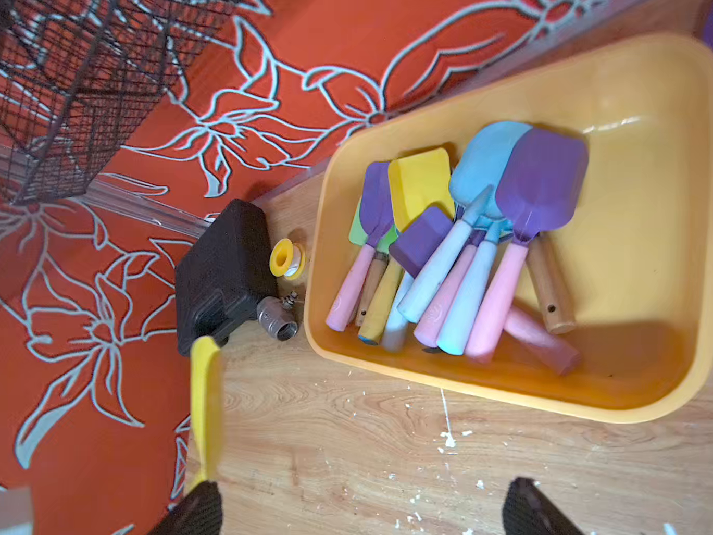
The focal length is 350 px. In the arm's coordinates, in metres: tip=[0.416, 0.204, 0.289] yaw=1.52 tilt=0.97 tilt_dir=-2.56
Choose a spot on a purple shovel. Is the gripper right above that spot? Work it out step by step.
Purple shovel: at (539, 186)
Going straight down, the gripper lands at: (577, 436)
Error right in the image ≈ 0.005 m, after correcting for the viewing angle (in raw pixels, the point is left of the landing spot)
Error up in the image ≈ 0.190 m
Image right, in the arm's axes = (cos(yaw), sin(yaw)) = (cos(1.52), sin(1.52)) = (0.051, 0.999)
Image up, in the arm's axes = (-sin(yaw), cos(yaw)) = (-0.999, 0.051)
Move = error right * image right + error up * image up = 0.005 * (0.051, 0.999) + 0.190 * (-0.999, 0.051) = (-0.190, 0.015) m
New position = tip + move = (0.416, 0.204) + (-0.190, 0.015) = (0.226, 0.219) m
Distance to move = sqrt((-0.190)^2 + 0.015^2) = 0.191 m
Lined up (within 0.02 m)? 0.191 >= 0.02, so no
